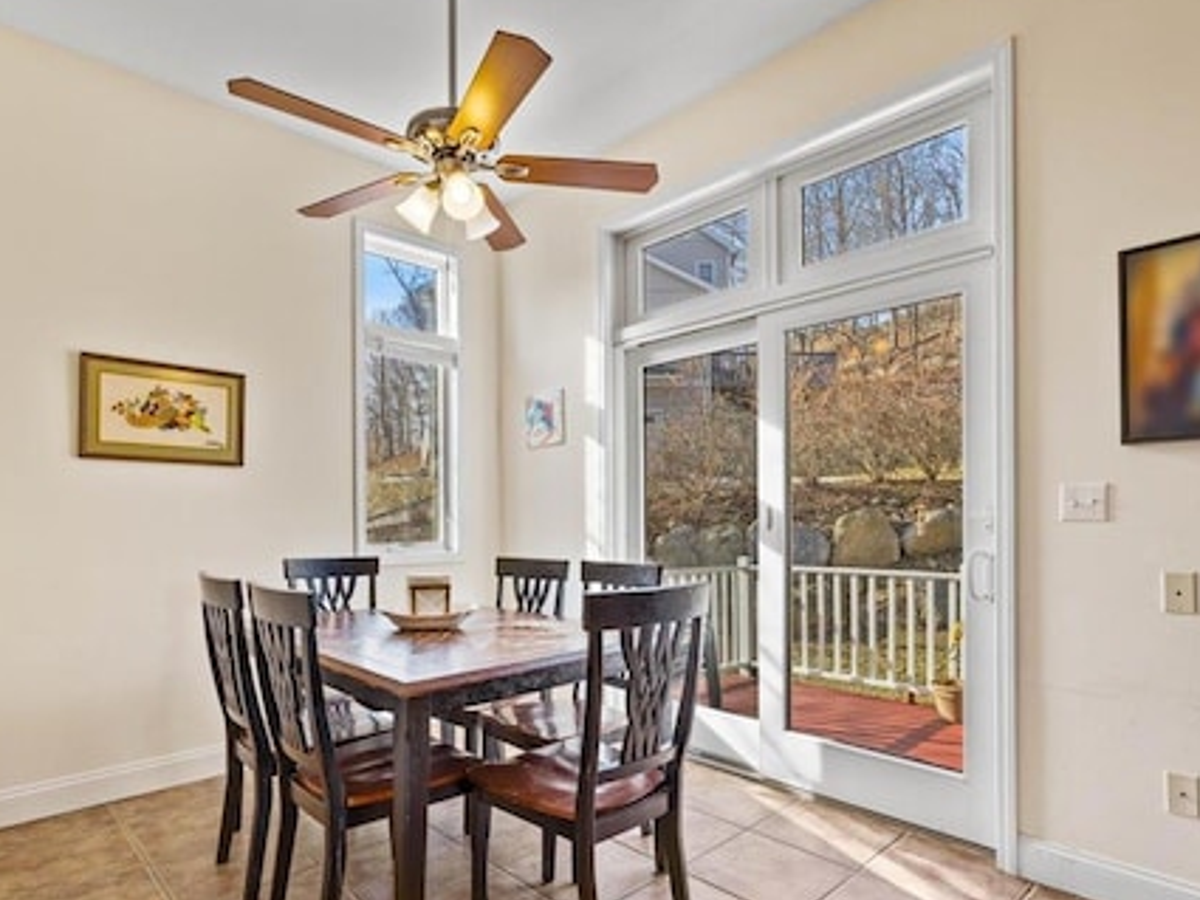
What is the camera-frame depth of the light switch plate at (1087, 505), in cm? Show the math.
Opposite edges: (1057, 502), (1110, 502)
Real span across the view ≈ 16.1 cm
Span in pixels = 1110 − 1057 = 53 px
Focal length ≈ 760 px
Depth = focal length × real span / span in pixels = 760 × 16.1 / 53 = 230.9 cm
